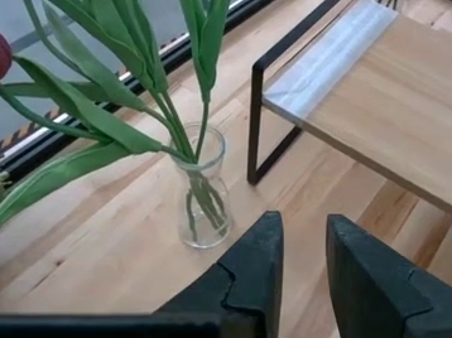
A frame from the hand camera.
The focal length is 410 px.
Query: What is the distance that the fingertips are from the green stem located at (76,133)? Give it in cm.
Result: 18.6 centimeters
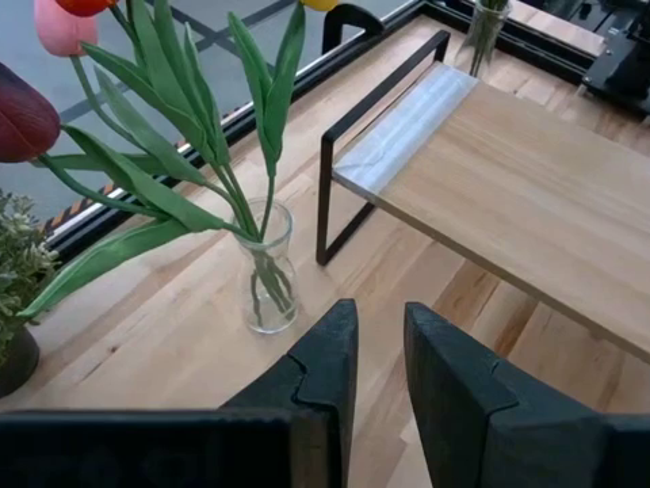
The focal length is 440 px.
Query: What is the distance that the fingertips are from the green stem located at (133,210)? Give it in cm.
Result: 19.1 centimeters
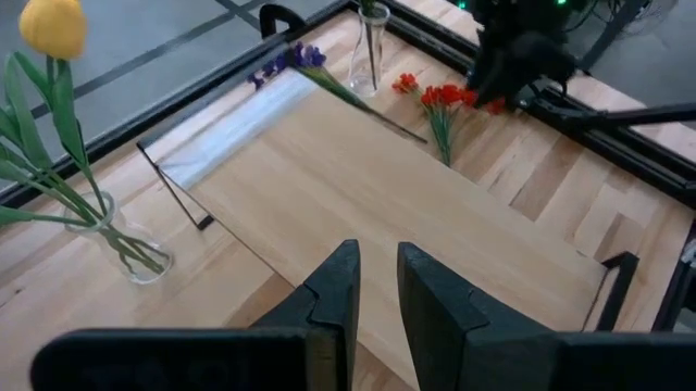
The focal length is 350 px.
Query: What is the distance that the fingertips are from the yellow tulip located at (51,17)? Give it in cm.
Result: 26.5 centimeters
